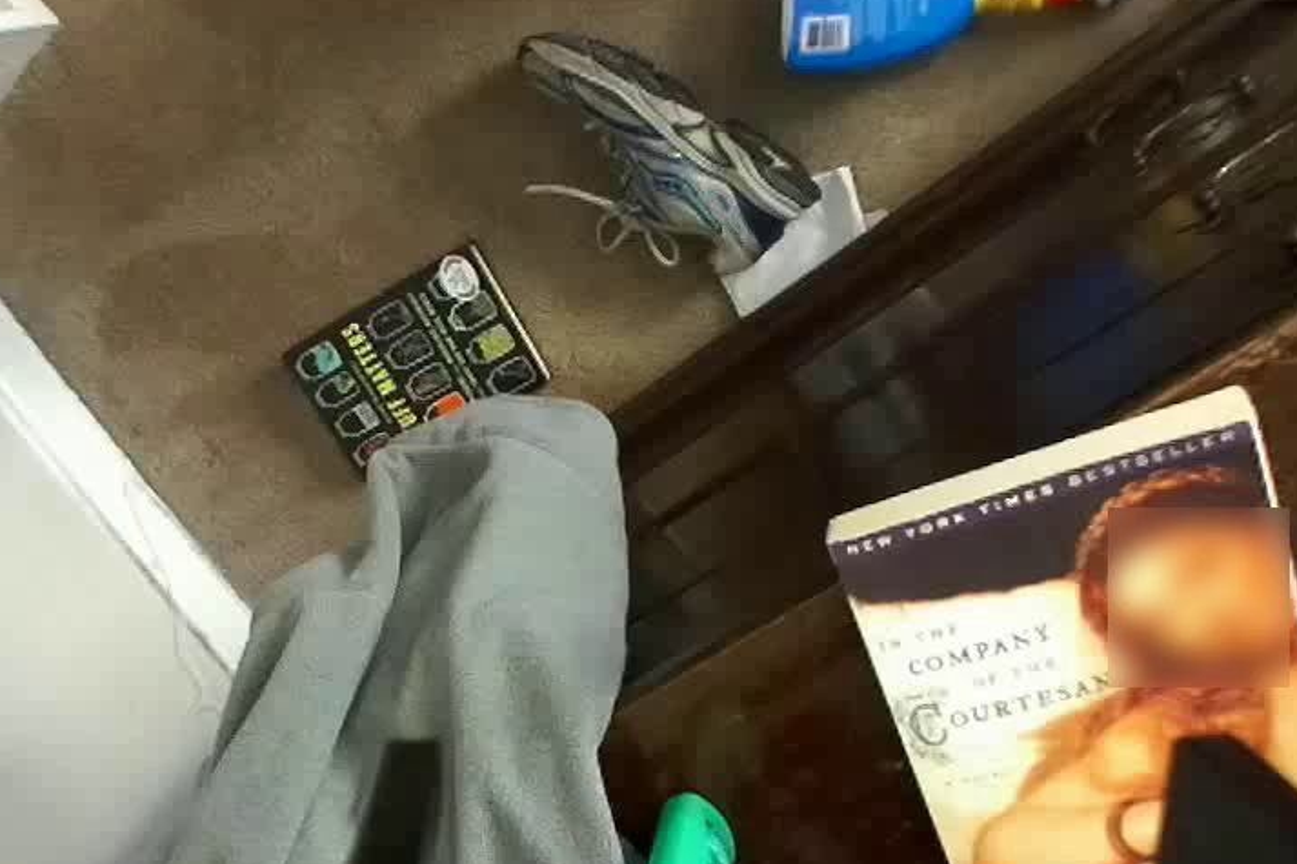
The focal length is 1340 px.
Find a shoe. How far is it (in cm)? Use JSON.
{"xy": [717, 188], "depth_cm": 103.4}
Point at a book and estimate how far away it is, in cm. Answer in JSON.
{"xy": [1072, 592], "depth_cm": 43.1}
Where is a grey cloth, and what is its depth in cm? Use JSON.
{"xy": [442, 637], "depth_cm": 53.4}
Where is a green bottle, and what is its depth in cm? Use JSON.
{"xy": [692, 855], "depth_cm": 48.5}
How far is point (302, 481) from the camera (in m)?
1.26
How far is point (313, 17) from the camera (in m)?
1.09
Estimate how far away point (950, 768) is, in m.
0.47
